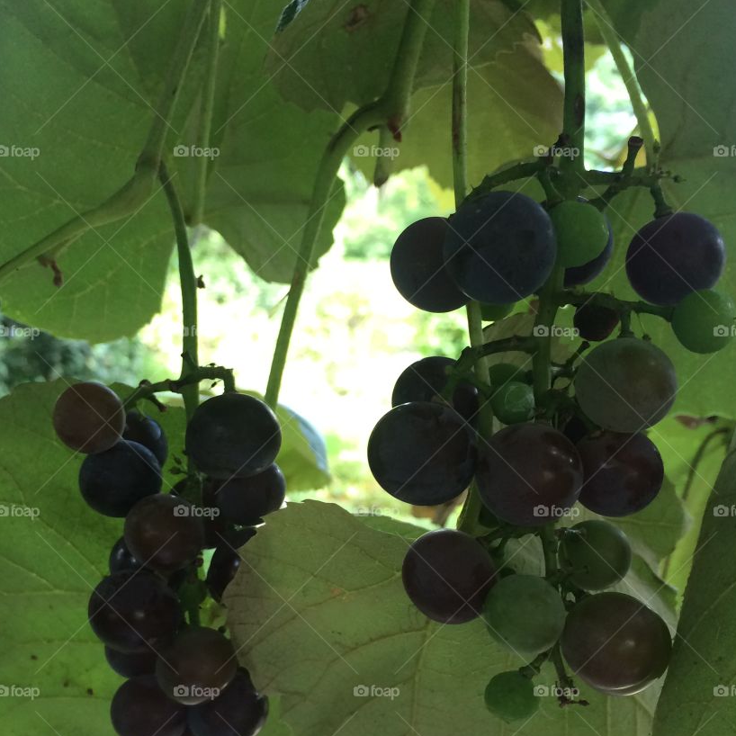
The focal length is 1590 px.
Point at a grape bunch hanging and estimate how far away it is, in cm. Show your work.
Position in the image: (543, 430)
Opposite edges: (525, 716), (561, 200)
Apparent span = √((561 - 525)² + (716 - 200)²) = 517 px
True span ≈ 8.6 cm
Depth = focal length × true span / apparent span = 1590 × 8.6 / 517 = 26.4 cm
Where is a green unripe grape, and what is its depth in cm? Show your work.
Position in the image: (525, 614)
Opposite edges: (490, 589), (559, 638)
Apparent span = √((559 - 490)² + (638 - 589)²) = 85 px
True span ≈ 1.3 cm
Depth = focal length × true span / apparent span = 1590 × 1.3 / 85 = 24.3 cm
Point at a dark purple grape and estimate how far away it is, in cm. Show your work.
Position in the image: (616, 643)
Opposite edges: (567, 619), (667, 668)
Apparent span = √((667 - 567)² + (668 - 619)²) = 111 px
True span ≈ 1.8 cm
Depth = focal length × true span / apparent span = 1590 × 1.8 / 111 = 25.8 cm
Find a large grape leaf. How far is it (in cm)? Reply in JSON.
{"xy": [435, 706], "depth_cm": 31.3}
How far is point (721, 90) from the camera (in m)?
0.312
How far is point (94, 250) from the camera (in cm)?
40.7
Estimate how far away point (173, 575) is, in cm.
31.8
